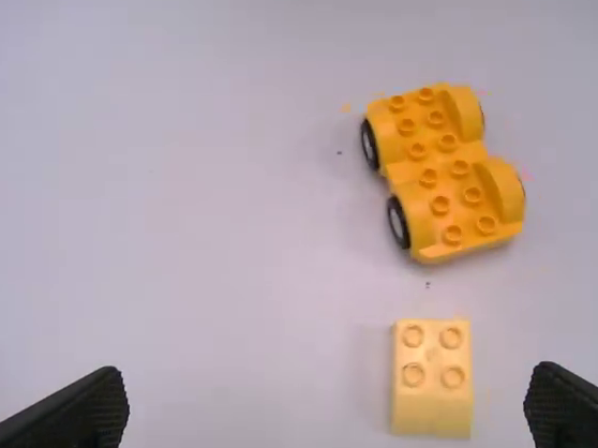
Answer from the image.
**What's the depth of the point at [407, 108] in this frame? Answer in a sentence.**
Seen from the camera, the point at [407, 108] lies at a depth of 22.0 centimetres.

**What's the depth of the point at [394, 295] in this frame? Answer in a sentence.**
Seen from the camera, the point at [394, 295] lies at a depth of 20.2 centimetres.

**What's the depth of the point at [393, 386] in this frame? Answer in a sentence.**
Seen from the camera, the point at [393, 386] lies at a depth of 17.2 centimetres.

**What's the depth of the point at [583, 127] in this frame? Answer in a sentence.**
Seen from the camera, the point at [583, 127] lies at a depth of 22.4 centimetres.

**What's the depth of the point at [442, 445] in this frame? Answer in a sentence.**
Seen from the camera, the point at [442, 445] lies at a depth of 17.3 centimetres.

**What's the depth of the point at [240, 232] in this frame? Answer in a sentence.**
Seen from the camera, the point at [240, 232] lies at a depth of 22.9 centimetres.

